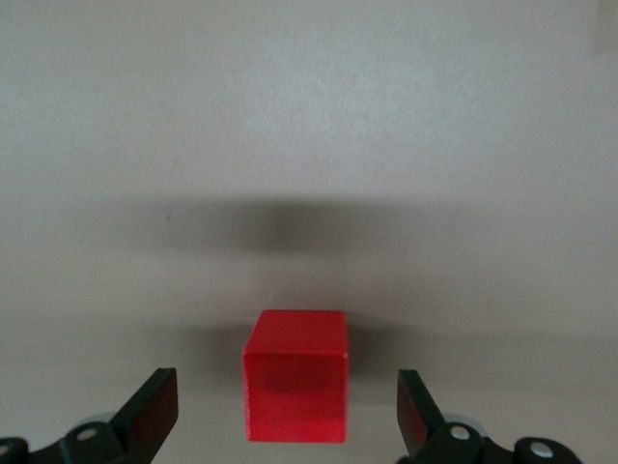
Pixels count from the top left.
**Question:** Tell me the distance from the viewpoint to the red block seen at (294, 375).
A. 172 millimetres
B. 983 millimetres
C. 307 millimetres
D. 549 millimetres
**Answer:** A

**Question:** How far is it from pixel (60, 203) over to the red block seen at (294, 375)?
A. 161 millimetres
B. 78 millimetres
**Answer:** A

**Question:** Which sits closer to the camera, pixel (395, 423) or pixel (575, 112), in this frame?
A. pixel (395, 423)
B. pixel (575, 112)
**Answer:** B

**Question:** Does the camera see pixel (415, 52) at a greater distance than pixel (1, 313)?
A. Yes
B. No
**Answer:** B

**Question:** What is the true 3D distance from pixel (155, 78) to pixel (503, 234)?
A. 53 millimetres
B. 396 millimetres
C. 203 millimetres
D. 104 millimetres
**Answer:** C

